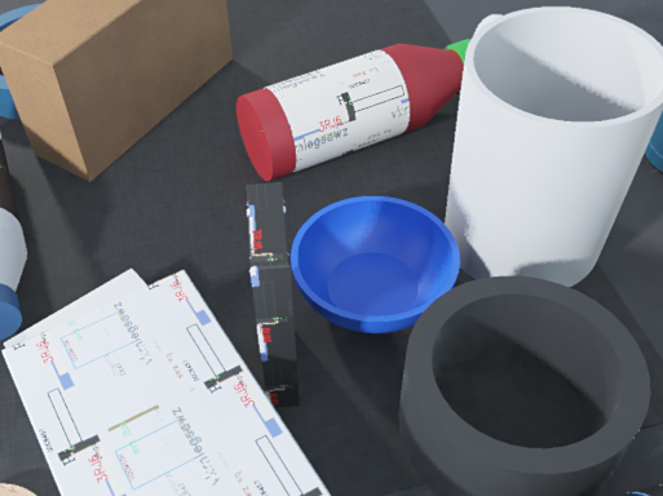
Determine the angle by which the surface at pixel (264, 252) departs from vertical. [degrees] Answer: 90°.
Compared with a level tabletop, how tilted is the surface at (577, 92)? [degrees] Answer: 89°.
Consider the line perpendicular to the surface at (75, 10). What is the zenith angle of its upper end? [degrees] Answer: 0°.
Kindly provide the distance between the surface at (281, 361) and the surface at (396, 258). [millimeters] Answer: 112mm.
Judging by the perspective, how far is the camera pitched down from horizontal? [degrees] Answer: 48°.
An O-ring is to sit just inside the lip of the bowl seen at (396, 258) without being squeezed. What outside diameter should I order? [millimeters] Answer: 77mm.
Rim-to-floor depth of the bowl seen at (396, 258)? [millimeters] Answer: 24mm.
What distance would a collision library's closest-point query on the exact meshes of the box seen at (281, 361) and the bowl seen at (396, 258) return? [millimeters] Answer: 6mm.
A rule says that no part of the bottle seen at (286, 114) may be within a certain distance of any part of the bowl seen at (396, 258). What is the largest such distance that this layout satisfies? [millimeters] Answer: 45mm.
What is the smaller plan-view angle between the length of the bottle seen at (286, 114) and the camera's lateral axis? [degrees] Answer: 27°.
